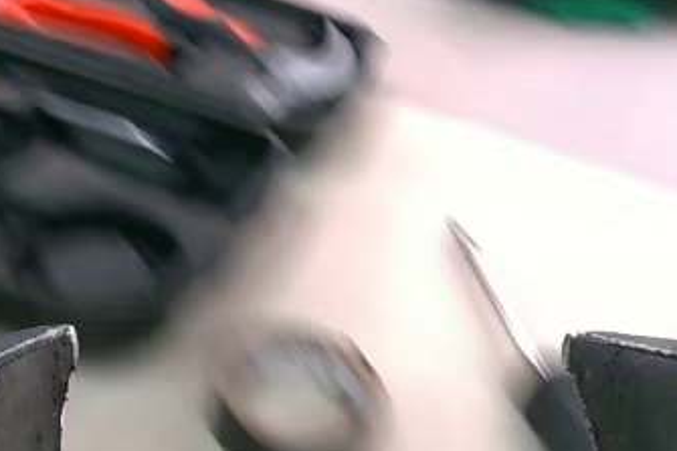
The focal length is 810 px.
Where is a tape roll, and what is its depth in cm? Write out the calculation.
Position in the image: (296, 395)
Edge pixels: (212, 387), (384, 413)
Apparent span = sqrt((384 - 212)^2 + (413 - 387)^2) = 174 px
Real span ≈ 4.9 cm
Depth = focal length * real span / apparent span = 810 * 4.9 / 174 = 22.8 cm
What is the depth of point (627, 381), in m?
0.089
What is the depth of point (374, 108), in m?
0.405
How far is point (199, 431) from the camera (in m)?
0.226
